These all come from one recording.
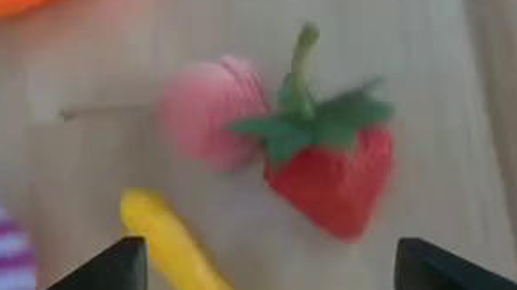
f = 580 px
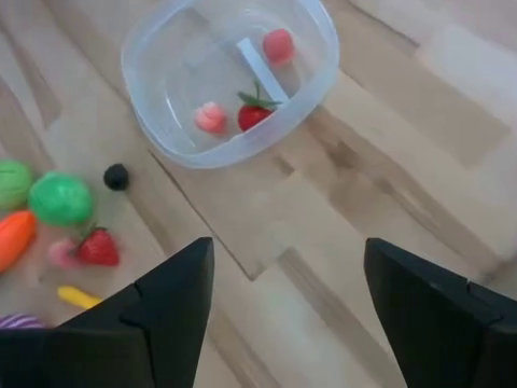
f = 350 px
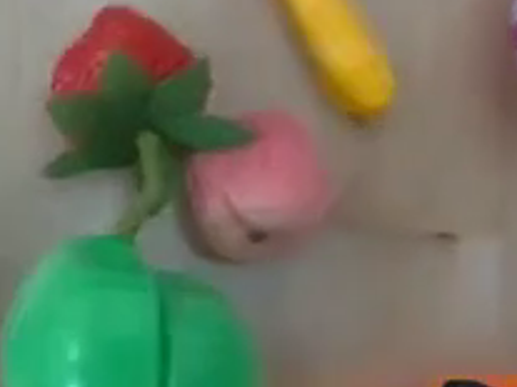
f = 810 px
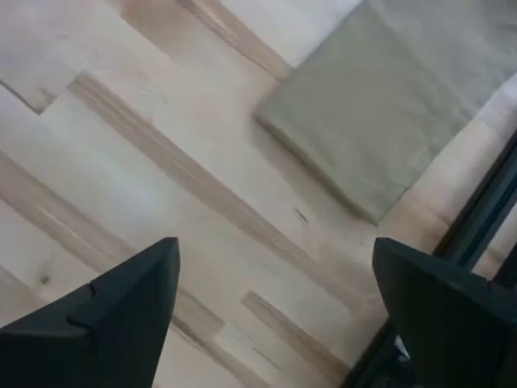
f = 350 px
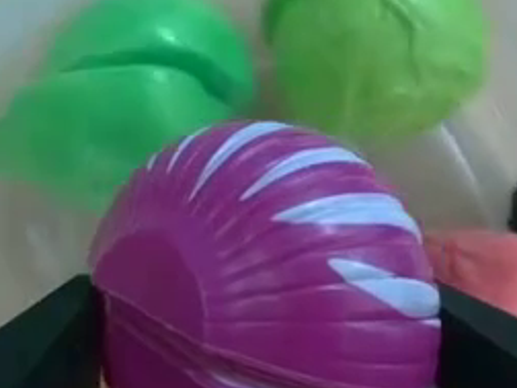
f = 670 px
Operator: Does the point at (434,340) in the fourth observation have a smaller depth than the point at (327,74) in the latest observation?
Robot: yes
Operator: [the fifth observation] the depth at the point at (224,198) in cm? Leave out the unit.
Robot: 8.6
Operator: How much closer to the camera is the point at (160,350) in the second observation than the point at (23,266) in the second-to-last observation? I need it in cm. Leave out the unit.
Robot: 16.0
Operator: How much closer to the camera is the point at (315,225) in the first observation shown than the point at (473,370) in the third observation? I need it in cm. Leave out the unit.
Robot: 2.7
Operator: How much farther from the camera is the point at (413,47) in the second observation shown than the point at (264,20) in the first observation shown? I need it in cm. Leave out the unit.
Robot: 11.5
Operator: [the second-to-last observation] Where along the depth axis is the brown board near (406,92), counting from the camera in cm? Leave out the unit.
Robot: 26.8
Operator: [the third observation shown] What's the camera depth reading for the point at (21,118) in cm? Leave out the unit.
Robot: 17.3
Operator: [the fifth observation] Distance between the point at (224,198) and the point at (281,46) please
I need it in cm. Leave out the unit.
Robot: 7.2
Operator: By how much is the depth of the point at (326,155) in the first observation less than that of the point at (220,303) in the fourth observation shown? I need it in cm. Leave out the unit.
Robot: 10.5
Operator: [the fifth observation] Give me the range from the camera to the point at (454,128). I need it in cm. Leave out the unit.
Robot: 18.5
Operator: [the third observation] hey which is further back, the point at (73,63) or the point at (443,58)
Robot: point at (443,58)
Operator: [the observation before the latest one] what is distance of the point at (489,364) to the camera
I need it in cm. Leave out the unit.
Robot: 6.4
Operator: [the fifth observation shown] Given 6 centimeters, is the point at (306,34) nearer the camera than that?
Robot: no
